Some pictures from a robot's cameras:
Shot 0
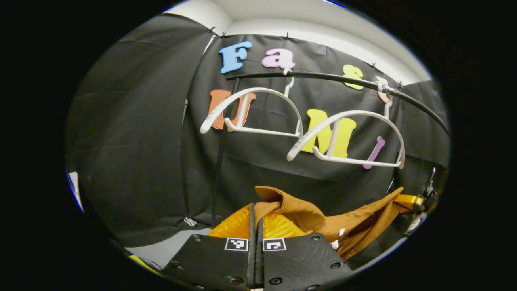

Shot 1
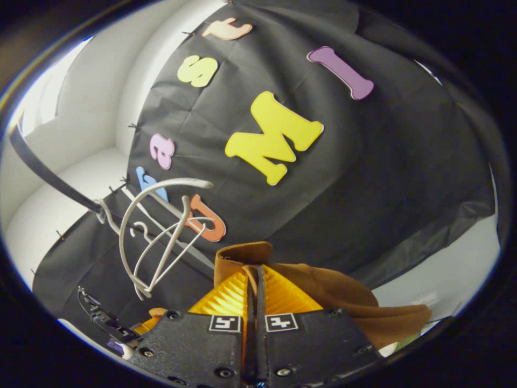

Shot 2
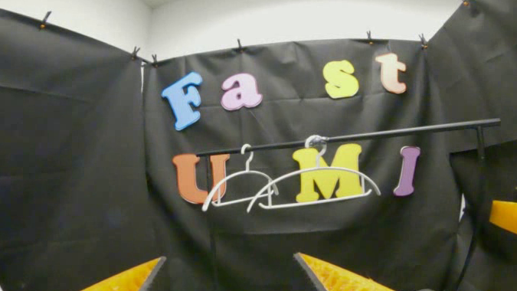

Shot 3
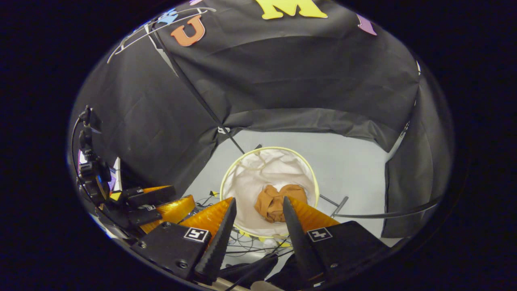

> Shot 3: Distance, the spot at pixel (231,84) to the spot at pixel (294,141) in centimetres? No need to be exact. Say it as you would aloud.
sixty-six centimetres
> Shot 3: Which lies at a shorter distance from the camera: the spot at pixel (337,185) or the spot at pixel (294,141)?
the spot at pixel (337,185)
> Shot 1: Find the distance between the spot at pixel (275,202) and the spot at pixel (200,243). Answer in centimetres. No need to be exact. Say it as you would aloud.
sixty-three centimetres
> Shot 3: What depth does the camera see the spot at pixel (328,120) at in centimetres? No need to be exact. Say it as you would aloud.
eighty-six centimetres
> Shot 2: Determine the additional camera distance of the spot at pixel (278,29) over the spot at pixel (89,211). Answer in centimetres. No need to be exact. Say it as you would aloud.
ninety-two centimetres
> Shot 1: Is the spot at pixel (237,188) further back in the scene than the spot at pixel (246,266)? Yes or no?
yes
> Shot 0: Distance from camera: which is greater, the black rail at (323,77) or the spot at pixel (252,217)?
the black rail at (323,77)
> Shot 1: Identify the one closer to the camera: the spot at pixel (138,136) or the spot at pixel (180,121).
the spot at pixel (180,121)
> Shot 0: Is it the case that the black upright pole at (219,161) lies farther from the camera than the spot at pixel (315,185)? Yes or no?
no
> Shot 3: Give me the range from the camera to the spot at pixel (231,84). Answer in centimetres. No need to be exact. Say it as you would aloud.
seventy-nine centimetres
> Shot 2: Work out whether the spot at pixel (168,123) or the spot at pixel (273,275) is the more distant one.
the spot at pixel (168,123)
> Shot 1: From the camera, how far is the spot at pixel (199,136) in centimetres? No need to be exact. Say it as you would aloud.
seventy-nine centimetres
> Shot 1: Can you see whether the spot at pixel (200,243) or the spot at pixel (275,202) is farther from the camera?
the spot at pixel (200,243)
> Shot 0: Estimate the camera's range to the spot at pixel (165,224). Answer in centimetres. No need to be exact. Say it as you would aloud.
sixty-eight centimetres
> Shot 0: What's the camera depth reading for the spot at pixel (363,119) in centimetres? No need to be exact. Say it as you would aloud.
sixty-one centimetres
